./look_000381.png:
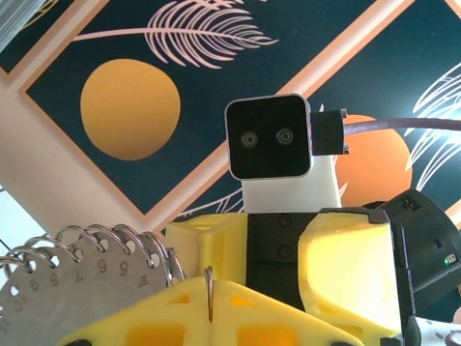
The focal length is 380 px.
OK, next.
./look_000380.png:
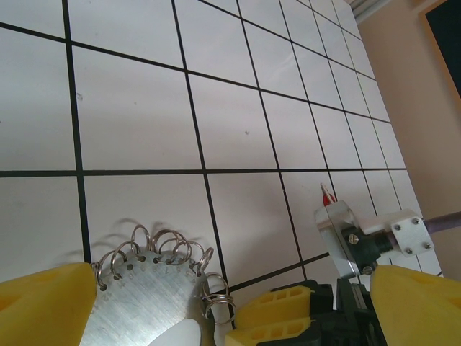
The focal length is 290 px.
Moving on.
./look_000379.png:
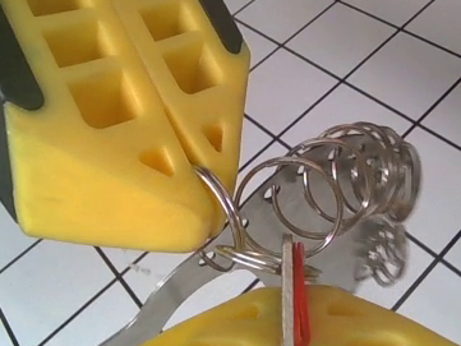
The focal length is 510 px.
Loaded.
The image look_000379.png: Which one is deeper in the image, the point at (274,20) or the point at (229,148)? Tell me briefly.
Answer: The point at (274,20) is further away.
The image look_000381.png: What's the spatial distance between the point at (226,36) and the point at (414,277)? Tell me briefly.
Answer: Just about 50.9cm.
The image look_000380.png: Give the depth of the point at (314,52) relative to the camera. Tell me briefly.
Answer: Depth: 45.8cm.
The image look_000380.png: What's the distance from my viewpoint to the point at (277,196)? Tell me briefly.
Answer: The depth is 29.9cm.
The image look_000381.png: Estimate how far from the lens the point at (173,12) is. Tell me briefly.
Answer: Its depth is about 62.8cm.
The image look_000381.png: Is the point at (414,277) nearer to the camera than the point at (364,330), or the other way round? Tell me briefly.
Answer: The point at (364,330), it seems.
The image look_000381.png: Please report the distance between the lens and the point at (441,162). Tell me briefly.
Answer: 67.5cm or so.
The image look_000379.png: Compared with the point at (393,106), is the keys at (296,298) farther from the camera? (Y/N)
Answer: N
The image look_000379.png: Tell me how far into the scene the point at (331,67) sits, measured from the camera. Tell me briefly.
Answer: About 55.2cm from the camera.
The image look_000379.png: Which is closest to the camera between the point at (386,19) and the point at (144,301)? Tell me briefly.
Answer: the point at (144,301)
